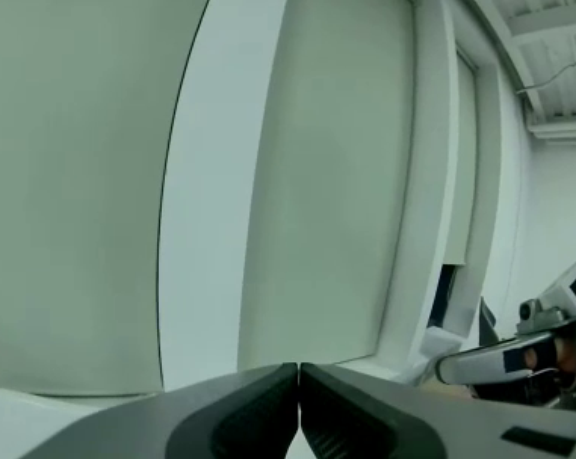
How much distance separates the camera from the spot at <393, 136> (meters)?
The camera is separated from the spot at <393, 136> by 1.013 m.

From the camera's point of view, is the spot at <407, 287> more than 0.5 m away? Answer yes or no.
yes

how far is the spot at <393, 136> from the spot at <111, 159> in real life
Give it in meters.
The straight-line distance between the spot at <111, 159> and the spot at <393, 136> is 1.135 m.

